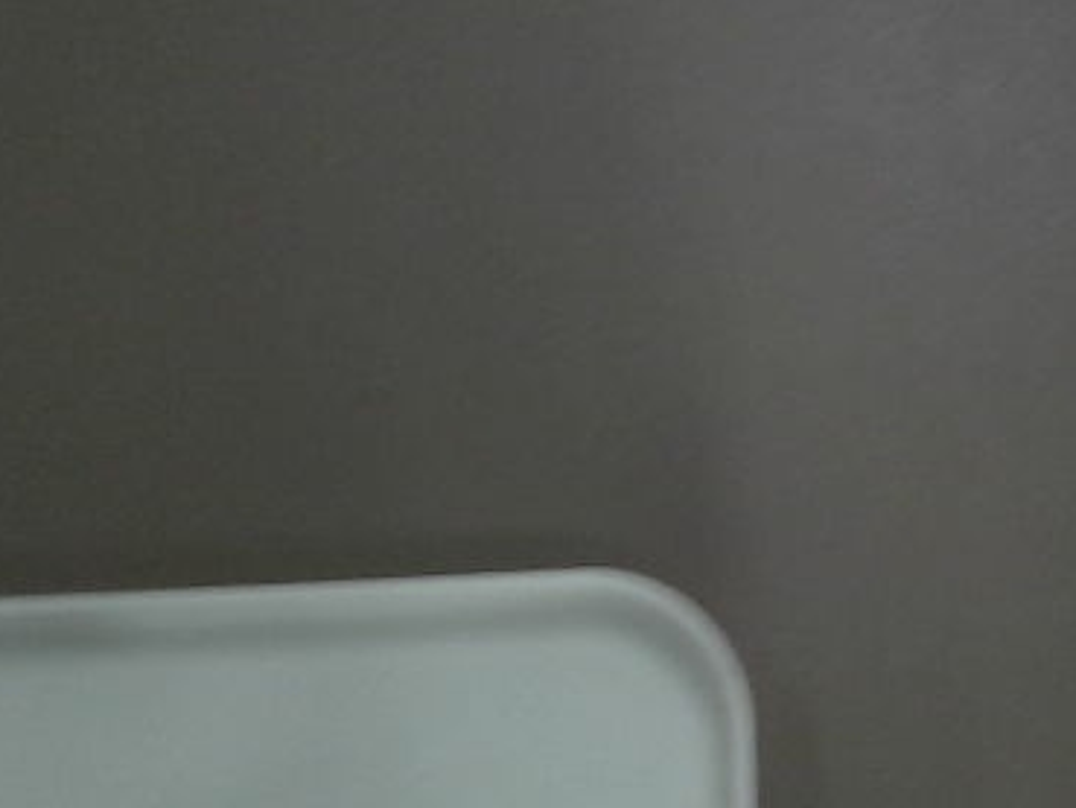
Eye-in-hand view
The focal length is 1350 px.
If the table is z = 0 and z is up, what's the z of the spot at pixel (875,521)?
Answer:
0.0 inches
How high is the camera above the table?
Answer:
11.5 inches
